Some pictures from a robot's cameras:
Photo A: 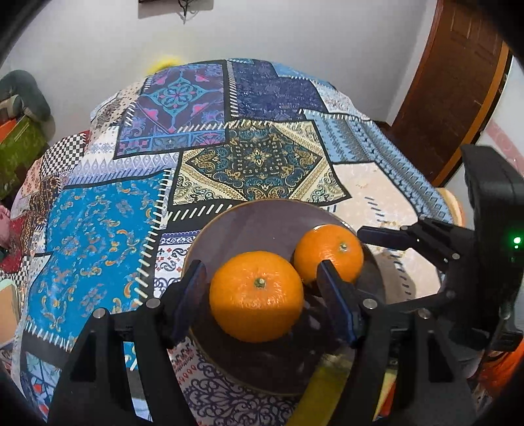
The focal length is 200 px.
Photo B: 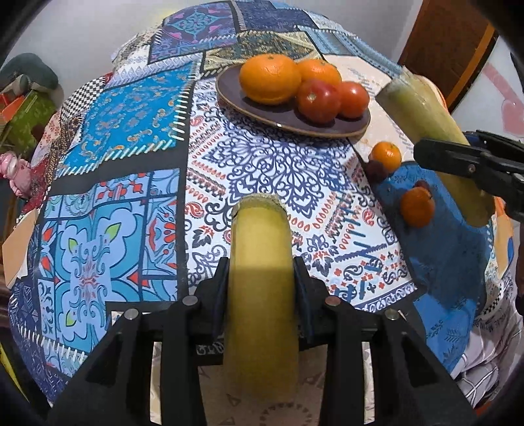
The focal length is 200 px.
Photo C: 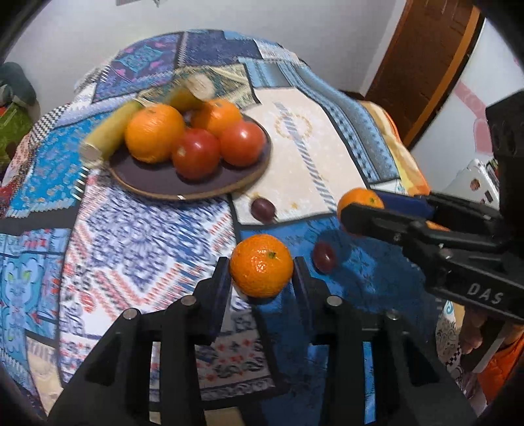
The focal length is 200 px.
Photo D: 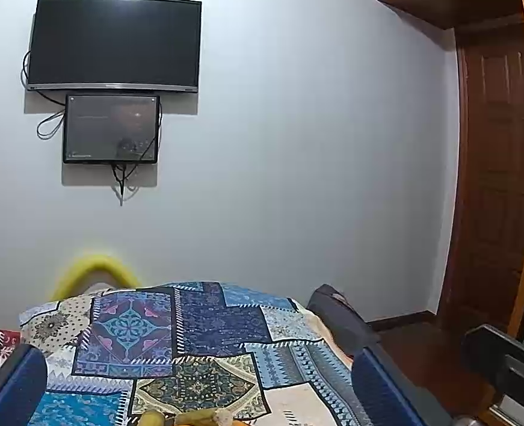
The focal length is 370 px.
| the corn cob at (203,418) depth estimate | 43.3 cm |
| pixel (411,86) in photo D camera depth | 207.1 cm |
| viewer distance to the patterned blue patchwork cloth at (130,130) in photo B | 18.6 cm |
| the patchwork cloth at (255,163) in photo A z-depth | 29.0 cm |
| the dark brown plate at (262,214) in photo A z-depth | 20.9 cm |
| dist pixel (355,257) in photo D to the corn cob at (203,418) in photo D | 173.7 cm |
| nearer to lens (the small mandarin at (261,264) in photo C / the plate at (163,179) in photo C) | the small mandarin |
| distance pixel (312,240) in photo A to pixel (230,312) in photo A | 9.1 cm |
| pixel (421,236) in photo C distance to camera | 7.4 cm |
